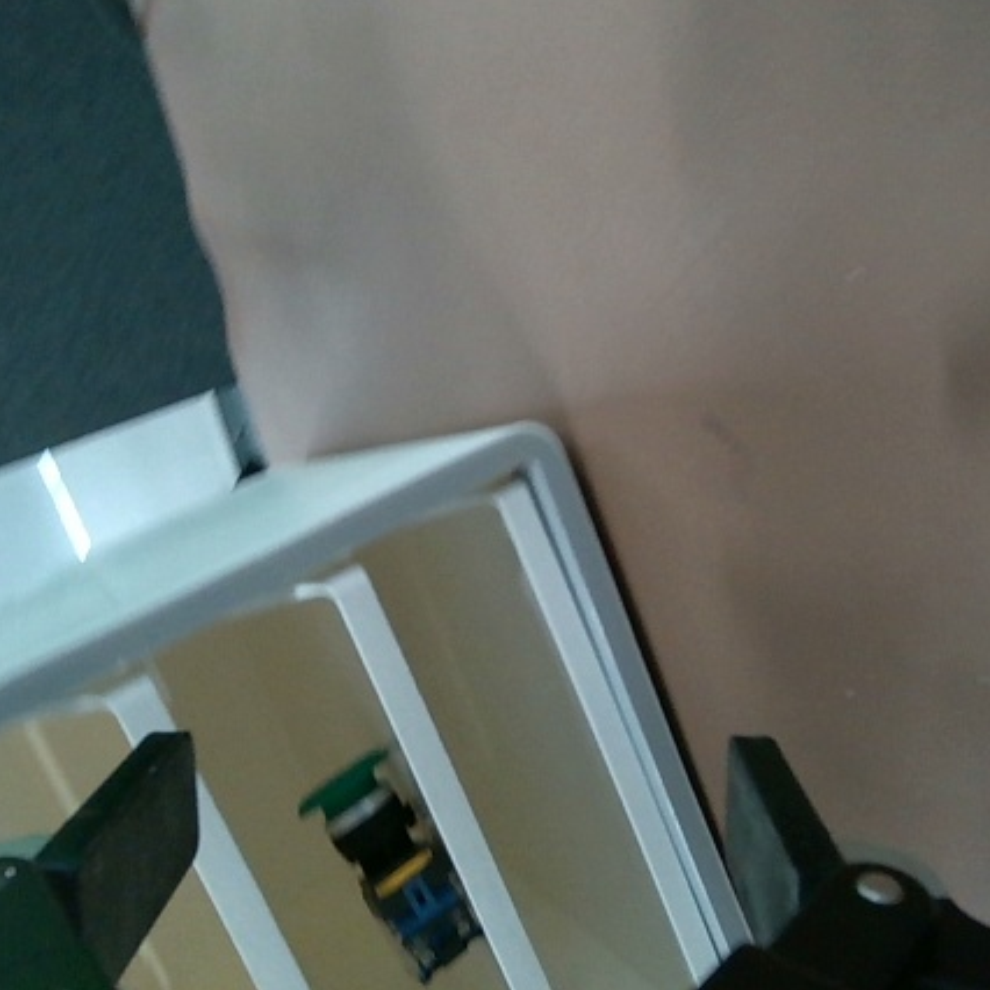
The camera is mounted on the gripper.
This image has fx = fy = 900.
Where in the image can you see the green button?
=> (377, 849)
